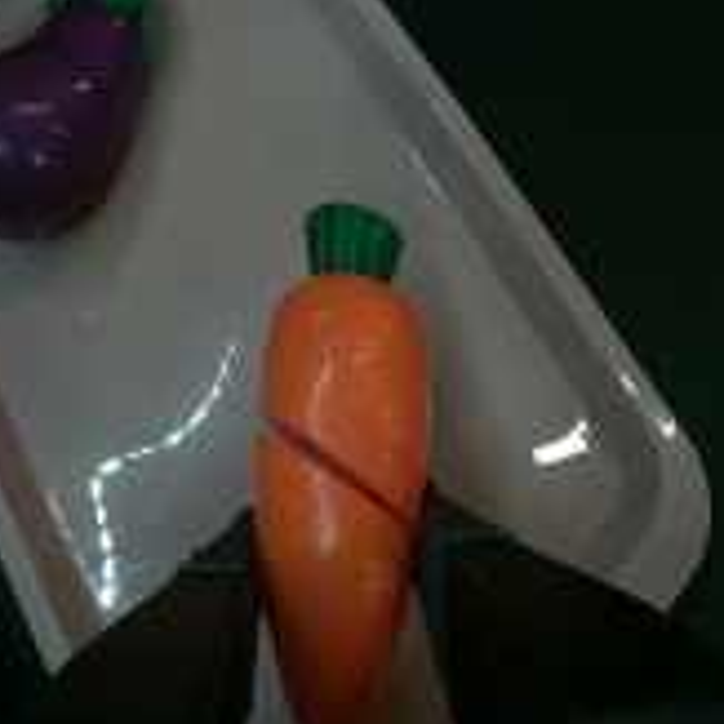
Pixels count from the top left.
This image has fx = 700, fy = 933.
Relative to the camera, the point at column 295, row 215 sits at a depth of 20 cm.
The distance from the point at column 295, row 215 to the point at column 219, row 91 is 4 cm.
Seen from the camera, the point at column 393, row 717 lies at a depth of 17 cm.
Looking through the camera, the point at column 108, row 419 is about 19 cm away.
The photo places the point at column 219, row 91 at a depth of 21 cm.
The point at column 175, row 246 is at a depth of 20 cm.
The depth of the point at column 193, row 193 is 20 cm.
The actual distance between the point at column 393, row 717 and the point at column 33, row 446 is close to 11 cm.
